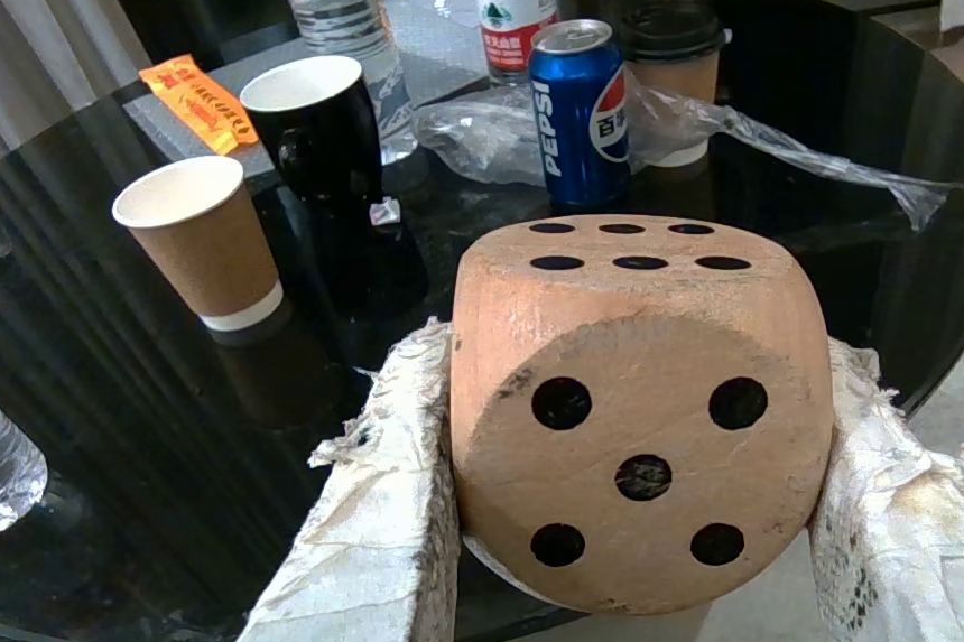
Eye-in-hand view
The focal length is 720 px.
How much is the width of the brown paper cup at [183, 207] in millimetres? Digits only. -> 69
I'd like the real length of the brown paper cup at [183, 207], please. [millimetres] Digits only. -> 115
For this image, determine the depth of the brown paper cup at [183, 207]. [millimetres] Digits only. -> 442
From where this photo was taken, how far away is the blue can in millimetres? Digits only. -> 485
